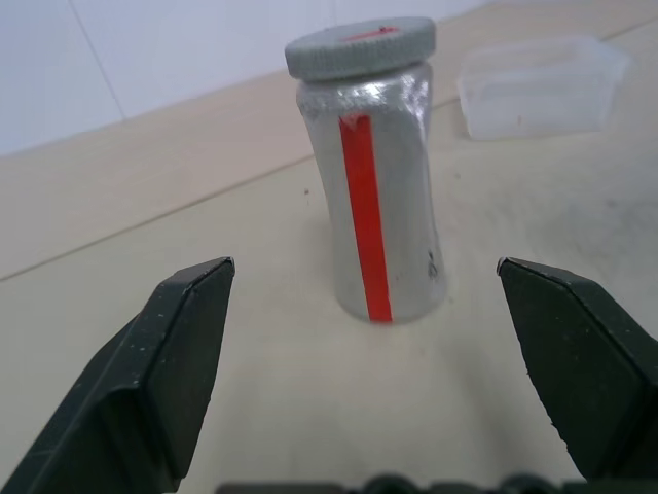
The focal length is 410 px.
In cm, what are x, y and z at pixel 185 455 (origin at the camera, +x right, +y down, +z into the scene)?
(-2.5, 3.7, 7.1)

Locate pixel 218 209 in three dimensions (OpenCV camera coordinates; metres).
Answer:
(-0.077, -0.027, 0.282)

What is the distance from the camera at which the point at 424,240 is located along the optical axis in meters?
0.15

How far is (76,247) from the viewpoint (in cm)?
27.5

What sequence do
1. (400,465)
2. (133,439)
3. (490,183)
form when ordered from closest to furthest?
(133,439) → (400,465) → (490,183)

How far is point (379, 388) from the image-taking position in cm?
14.4

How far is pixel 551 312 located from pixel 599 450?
25 mm

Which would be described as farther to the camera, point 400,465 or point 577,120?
point 577,120

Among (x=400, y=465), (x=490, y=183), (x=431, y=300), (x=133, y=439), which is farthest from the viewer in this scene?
(x=490, y=183)

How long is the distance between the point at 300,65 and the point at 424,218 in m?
0.07

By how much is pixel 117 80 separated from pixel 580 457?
64.8cm

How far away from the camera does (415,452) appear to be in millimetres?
122

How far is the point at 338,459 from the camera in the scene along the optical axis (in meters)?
0.12

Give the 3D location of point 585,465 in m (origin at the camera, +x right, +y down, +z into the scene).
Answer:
(0.046, 0.039, 0.071)

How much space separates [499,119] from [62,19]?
54.0 centimetres

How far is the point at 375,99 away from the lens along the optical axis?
0.404ft

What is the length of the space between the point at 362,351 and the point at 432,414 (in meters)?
0.04

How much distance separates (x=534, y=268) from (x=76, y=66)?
2.056 feet

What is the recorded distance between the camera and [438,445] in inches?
4.79

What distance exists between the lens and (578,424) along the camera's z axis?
0.07 meters

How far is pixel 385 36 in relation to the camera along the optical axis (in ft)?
0.38

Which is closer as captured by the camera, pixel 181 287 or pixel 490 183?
pixel 181 287

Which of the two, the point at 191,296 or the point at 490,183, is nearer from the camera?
the point at 191,296
